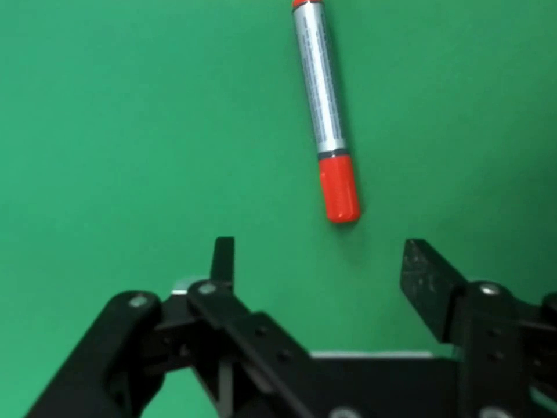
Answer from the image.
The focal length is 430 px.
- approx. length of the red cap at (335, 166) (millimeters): 38
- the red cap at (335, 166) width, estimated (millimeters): 18
